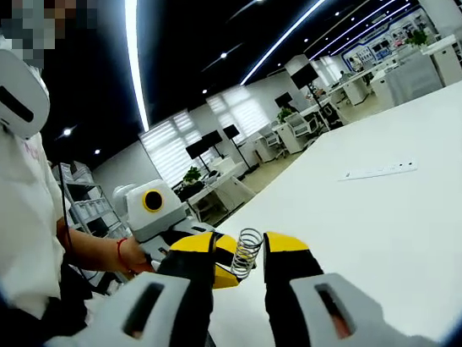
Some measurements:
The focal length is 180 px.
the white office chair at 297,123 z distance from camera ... 369 cm
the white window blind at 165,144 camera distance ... 459 cm
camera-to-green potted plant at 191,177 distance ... 316 cm
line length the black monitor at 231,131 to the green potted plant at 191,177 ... 232 cm
